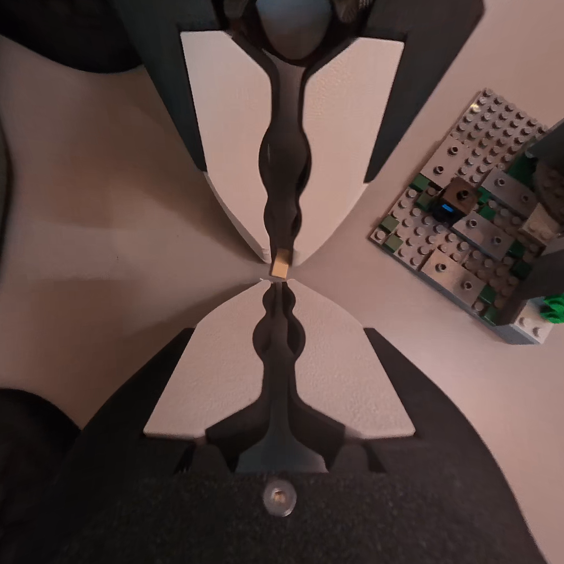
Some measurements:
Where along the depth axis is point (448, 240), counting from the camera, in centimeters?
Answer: 16.0cm
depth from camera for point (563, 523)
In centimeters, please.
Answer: 13.0cm
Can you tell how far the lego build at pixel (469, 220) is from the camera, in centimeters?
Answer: 15.9cm
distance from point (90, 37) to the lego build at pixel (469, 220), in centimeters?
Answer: 23.5cm
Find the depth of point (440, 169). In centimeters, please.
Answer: 16.7cm
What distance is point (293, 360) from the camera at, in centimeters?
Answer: 14.4cm
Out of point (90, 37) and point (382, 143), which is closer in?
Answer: Point (382, 143)
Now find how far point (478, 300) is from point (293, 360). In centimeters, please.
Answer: 10.6cm
